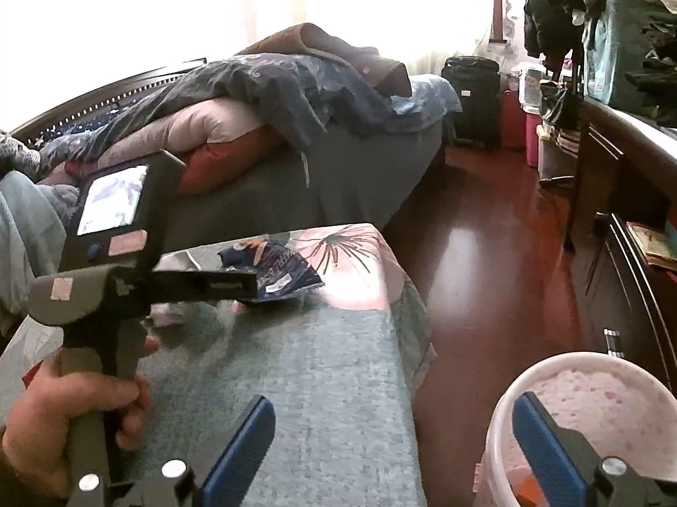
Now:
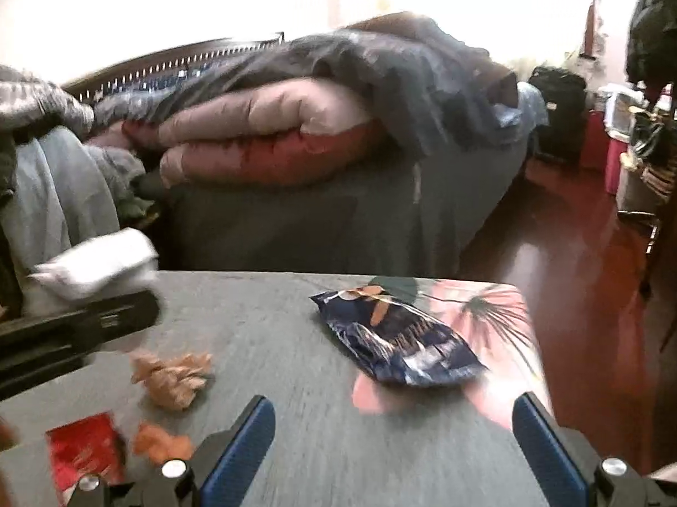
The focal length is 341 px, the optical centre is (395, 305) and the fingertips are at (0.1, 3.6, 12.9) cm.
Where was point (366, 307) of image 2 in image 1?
[251, 253]
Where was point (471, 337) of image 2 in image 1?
[323, 259]
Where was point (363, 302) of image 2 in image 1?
[249, 250]
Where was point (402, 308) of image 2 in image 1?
[272, 248]
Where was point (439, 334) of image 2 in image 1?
[294, 261]
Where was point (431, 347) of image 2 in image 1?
[288, 272]
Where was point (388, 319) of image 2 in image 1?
[263, 259]
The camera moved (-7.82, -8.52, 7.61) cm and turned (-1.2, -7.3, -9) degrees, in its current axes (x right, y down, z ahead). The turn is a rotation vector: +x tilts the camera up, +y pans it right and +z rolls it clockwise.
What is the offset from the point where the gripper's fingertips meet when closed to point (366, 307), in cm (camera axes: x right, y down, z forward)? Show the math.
Match in image 1: (251, 253)
Lens distortion: too large to triangulate
Depth by eye ~ 26.0 cm
Right of the camera = (x - centre x) * depth / focal length = (366 - 395) * 26.0 / 341 = -2.2 cm
Down from the camera = (y - centre y) * depth / focal length = (307 - 305) * 26.0 / 341 = 0.2 cm
From the fingertips = (right, down, depth) - fingertips = (-2.2, 0.2, 26.0) - (0.1, 3.6, 12.9) = (-2.3, -3.4, 13.1) cm
Between the fingers? no
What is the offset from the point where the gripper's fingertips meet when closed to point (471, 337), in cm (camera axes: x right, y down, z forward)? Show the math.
Match in image 1: (323, 259)
Lens distortion: small
Corrected for the turn = (323, 259) rotated by (1.2, 7.3, 9) degrees = (376, 245)
Disparity in x = 376 - 471 = -95 px
Pixels from centre = 376 - 395 = -19 px
Depth = (focal length * move right - pixels from centre * move ahead) / disparity = (341 * (-7.82) - (-19) * 7.61) / (-95) = (-2666.62 - (-144.59)) / (-95) = -2522.03 / (-95) = 26.5 cm
Right of the camera = (x - centre x) * depth / focal length = (471 - 395) * 26.5 / 341 = 5.9 cm
Down from the camera = (y - centre y) * depth / focal length = (337 - 305) * 26.5 / 341 = 2.5 cm
From the fingertips = (right, down, depth) - fingertips = (5.9, 2.5, 26.5) - (0.1, 3.6, 12.9) = (5.8, -1.1, 13.6) cm
Between the fingers? no
